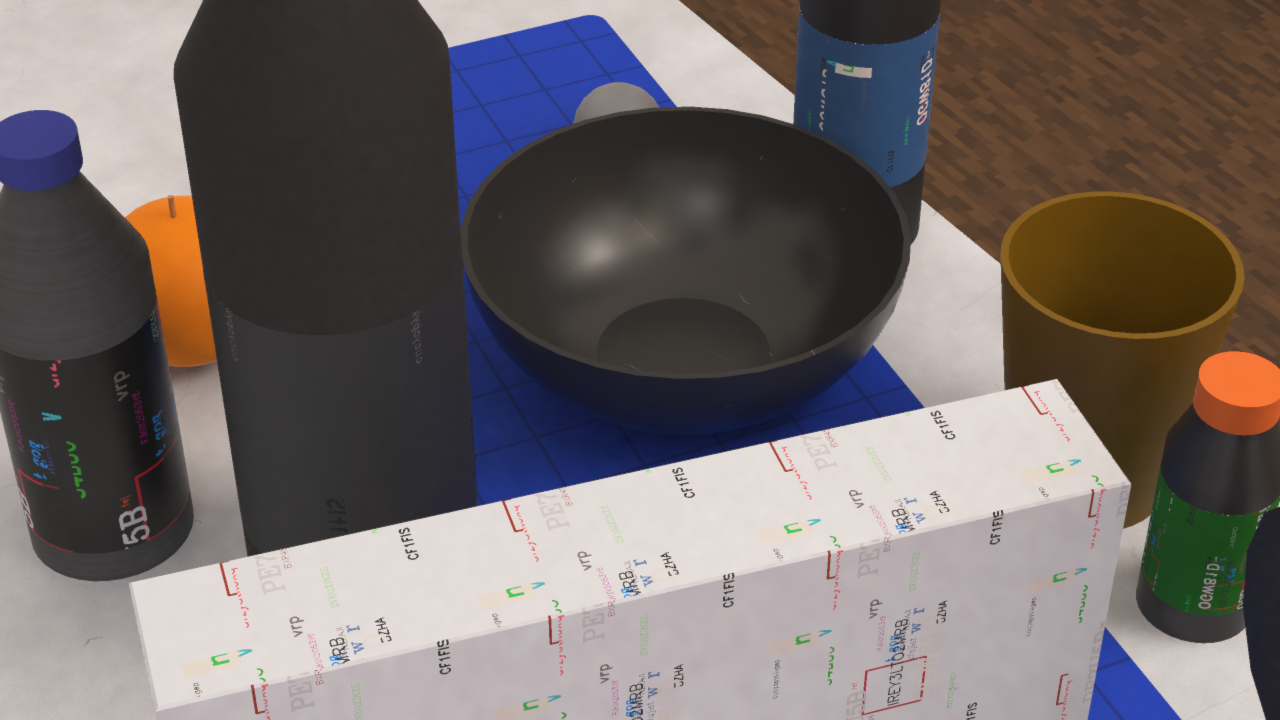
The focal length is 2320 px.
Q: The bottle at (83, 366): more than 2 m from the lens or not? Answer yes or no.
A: no
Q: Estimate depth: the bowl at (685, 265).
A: 1.025 m
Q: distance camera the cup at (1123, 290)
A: 0.916 m
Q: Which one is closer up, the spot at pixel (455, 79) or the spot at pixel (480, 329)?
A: the spot at pixel (480, 329)
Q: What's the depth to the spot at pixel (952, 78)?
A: 2.601 m
